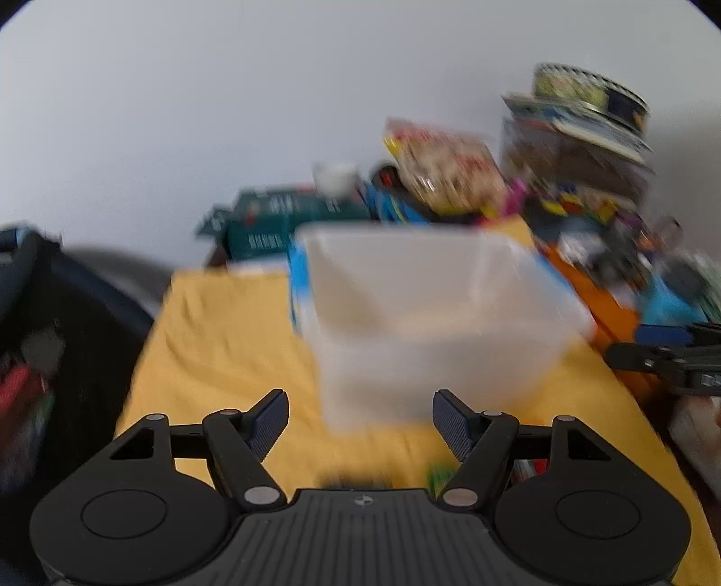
Q1. For the surface at <530, 203> and the surface at <606, 501>, whose distance to the camera is larger?
A1. I'd go with the surface at <530, 203>.

Q2. Check: the surface at <288, 198> nearer than 300 mm to camera? Answer yes or no.
A2. No

Q3. Which one is farther, camera-wise: the surface at <595, 507> or the surface at <265, 127>?
A3. My answer is the surface at <265, 127>.

Q4. So how far away from us is the surface at <86, 186> in this picture in millimetres?
A4. It's 597 mm away.

Q5. The surface at <403, 252> is how far from the camera in millimetres?
A5. Estimated at 386 mm.

Q6. What's the distance between the surface at <288, 198> and the surface at <530, 203> in millimetres?
A6. Estimated: 512 mm.

